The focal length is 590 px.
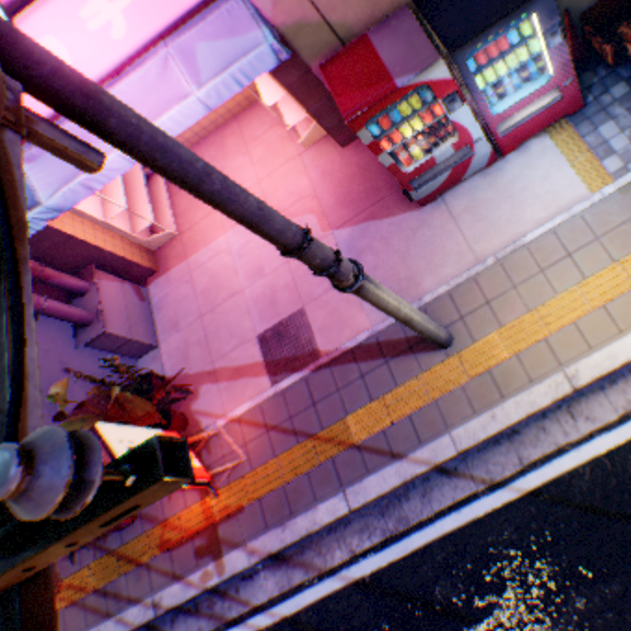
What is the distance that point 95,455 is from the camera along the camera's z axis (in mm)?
1118

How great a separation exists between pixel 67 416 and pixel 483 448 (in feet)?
14.8

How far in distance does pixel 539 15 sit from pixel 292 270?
14.6 ft

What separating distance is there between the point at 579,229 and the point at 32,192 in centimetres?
591

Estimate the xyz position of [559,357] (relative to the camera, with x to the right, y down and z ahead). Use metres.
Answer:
(2.55, 0.42, 6.01)

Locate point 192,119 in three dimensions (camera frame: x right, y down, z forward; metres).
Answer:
(-1.24, -2.03, 6.09)

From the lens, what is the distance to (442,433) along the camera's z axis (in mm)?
6489

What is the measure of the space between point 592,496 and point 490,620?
155 centimetres

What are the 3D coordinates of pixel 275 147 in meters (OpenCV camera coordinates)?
(-0.58, -2.58, 8.89)

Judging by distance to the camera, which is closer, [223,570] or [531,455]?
[531,455]

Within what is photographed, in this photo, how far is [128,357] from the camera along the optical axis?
9041 millimetres

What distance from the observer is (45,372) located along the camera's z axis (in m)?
7.70

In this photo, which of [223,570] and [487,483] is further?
[223,570]

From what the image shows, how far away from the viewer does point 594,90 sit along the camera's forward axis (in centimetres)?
648

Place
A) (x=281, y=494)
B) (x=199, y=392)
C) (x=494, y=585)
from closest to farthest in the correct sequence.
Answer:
(x=494, y=585) < (x=281, y=494) < (x=199, y=392)

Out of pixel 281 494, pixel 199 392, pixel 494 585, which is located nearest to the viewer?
pixel 494 585

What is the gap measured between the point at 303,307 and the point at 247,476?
83.5 inches

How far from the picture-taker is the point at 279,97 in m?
7.69

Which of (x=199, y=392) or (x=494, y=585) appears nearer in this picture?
(x=494, y=585)

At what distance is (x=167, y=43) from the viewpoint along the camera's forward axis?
231 inches

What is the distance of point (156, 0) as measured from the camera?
17.8 feet

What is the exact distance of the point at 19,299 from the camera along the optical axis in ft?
3.82

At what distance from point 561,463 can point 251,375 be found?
3931 mm
